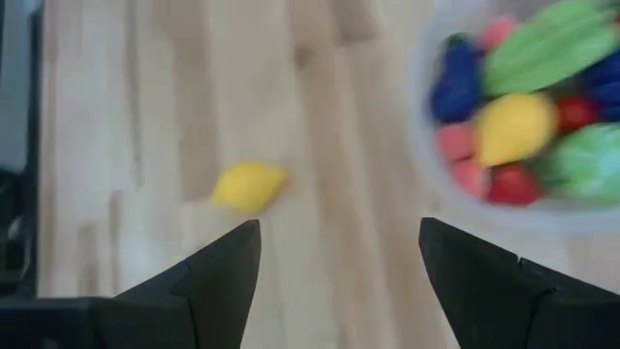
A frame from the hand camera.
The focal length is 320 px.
Operator: If this picture were rotated 90 degrees counterclockwise, which of the red toy strawberry at (577,111) or the yellow toy lemon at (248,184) would be further left?
Robot: The red toy strawberry
Operator: To bring the yellow toy lemon horizontally closer to the red toy strawberry at (577,111), is moving it leftward in the image the wrong way?
Robot: Yes
Operator: If a reach ended at the red toy strawberry at (577,111) instead of the yellow toy lemon, which way must the arm go to fix it, left or right?
Robot: Left
Operator: If a banner gradually covered the image from the top down, which of the yellow toy lemon or the red toy strawberry at (577,111) would be hidden first?
Robot: The red toy strawberry
